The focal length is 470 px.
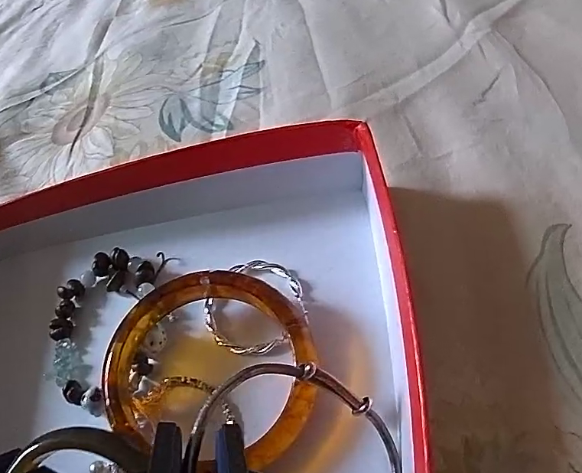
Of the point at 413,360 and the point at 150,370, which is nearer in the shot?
the point at 413,360

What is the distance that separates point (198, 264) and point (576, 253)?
0.16 m

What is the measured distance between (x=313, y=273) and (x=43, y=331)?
0.412 feet

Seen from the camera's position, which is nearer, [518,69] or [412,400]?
[412,400]

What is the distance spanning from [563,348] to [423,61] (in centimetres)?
17.0

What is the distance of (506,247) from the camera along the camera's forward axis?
0.579 ft

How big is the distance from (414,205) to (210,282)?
0.09m

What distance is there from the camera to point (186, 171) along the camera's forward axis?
0.19 metres

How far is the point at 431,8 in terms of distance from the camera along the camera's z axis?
29.1 centimetres

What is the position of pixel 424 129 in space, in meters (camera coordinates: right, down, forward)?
(0.065, -0.052, 0.219)

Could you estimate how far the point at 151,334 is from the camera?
0.570 feet

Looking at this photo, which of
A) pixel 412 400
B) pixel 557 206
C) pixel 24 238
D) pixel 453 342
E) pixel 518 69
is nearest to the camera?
pixel 412 400

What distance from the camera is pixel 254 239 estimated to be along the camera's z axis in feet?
0.63

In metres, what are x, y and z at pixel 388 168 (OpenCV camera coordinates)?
(0.044, -0.031, 0.209)

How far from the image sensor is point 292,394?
5.93 inches

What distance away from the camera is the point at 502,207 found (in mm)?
187

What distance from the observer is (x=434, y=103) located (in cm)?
22.7

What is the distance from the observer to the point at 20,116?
0.32m

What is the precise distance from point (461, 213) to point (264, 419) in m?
0.11

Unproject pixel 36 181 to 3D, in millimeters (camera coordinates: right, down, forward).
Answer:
(-157, -40, 266)

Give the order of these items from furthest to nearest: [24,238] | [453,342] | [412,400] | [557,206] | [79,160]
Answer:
[79,160] → [24,238] → [557,206] → [453,342] → [412,400]

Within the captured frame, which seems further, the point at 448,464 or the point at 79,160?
the point at 79,160

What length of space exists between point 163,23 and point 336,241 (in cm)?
28.9
